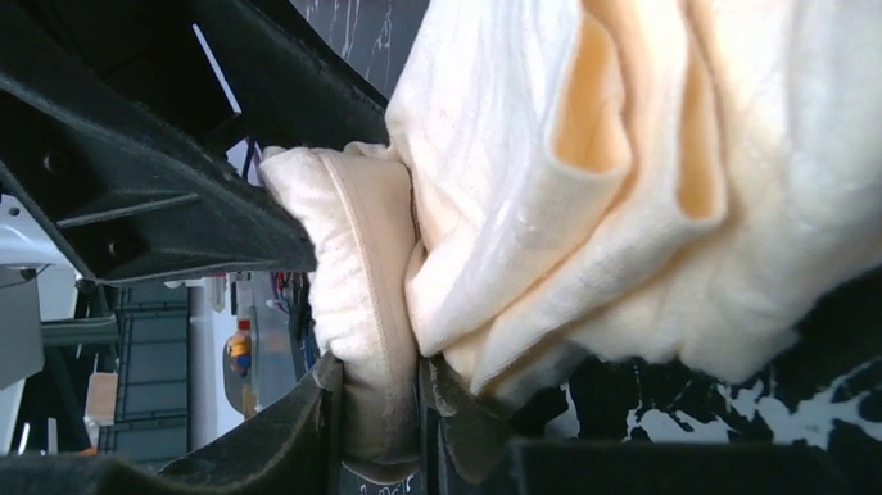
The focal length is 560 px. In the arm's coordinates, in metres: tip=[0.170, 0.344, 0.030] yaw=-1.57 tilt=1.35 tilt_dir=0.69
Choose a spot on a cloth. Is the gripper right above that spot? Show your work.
Cloth: at (673, 146)
Spot straight below the gripper: (450, 358)
Error right in the picture ≈ 0.093 m
Error up in the picture ≈ 0.036 m
Picture right, in the arm's axes = (cos(yaw), sin(yaw)) = (cos(-1.57), sin(-1.57)) = (0.001, -1.000)
Picture up, in the arm's axes = (-sin(yaw), cos(yaw)) = (1.000, 0.001)
Move = error right × picture right + error up × picture up = 0.093 × (0.001, -1.000) + 0.036 × (1.000, 0.001) = (0.036, -0.093) m
Goal = tip + move = (0.170, 0.344) + (0.036, -0.093) = (0.206, 0.251) m
Length of the move = √(0.036² + (-0.093)²) = 0.100 m
Lined up (within 0.02 m)? 0.100 ≥ 0.02, so no
